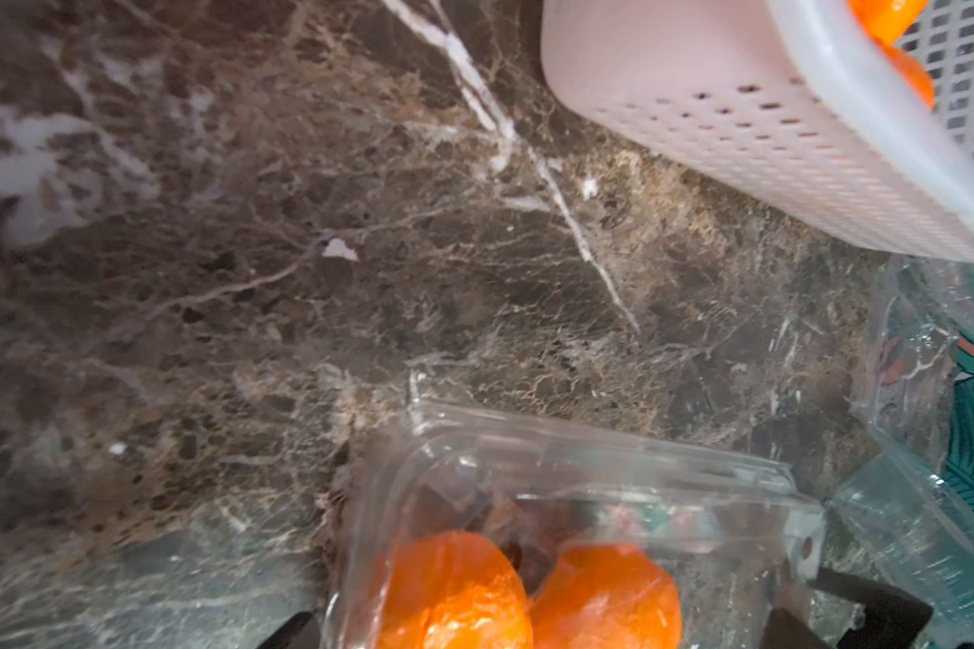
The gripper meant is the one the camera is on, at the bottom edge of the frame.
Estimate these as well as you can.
the container at (601, 478) lateral position vs fingertips: 28 millimetres to the right
remaining gripper advance to the container at (601, 478): 99 millimetres
